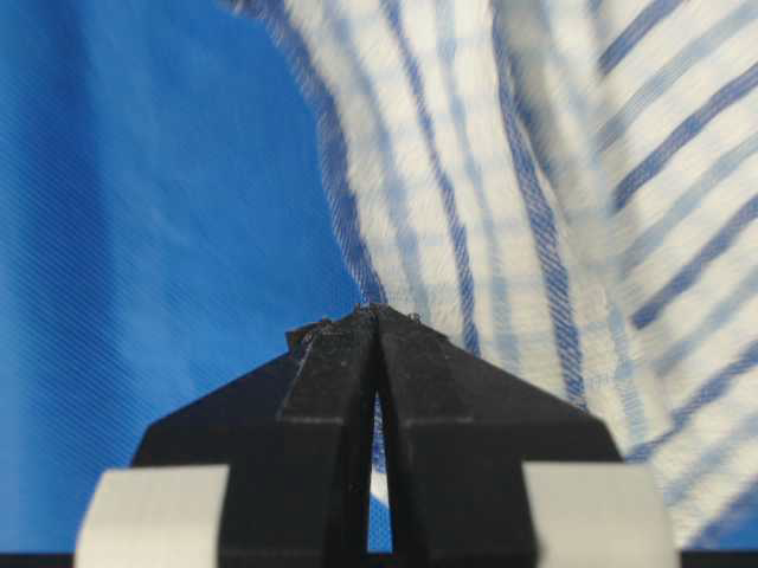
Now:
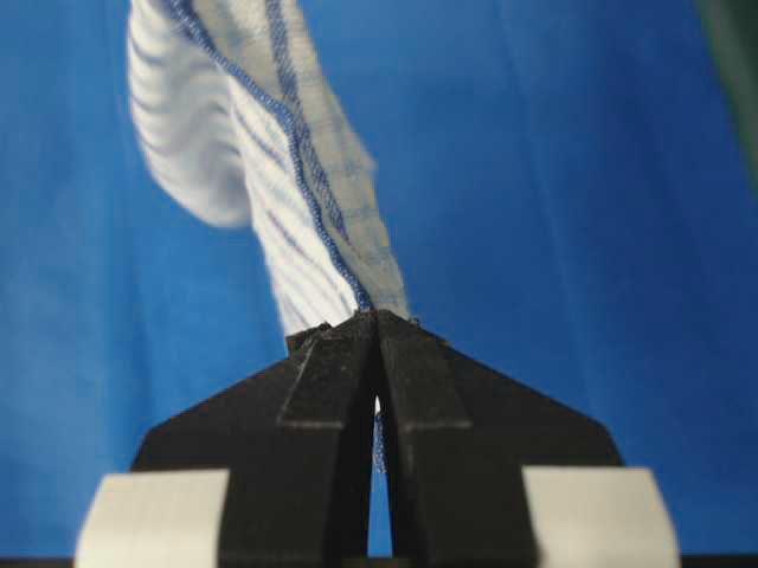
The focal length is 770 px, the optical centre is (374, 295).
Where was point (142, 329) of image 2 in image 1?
out of view
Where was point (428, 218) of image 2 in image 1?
out of view
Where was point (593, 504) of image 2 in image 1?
on the gripper
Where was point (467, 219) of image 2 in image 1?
out of view
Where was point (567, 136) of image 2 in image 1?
out of view
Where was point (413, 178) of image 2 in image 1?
out of view
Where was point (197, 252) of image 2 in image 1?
out of view
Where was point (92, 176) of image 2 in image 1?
out of view
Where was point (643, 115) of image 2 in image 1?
out of view
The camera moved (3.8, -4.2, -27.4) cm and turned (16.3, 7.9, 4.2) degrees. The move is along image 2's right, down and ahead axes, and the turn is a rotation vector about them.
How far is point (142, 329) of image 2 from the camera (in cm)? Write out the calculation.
Same point in image 1: out of view, so can't triangulate
Estimated depth: about 48.0 cm
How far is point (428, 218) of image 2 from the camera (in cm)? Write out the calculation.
Same point in image 1: out of view, so can't triangulate
Estimated depth: about 50.1 cm
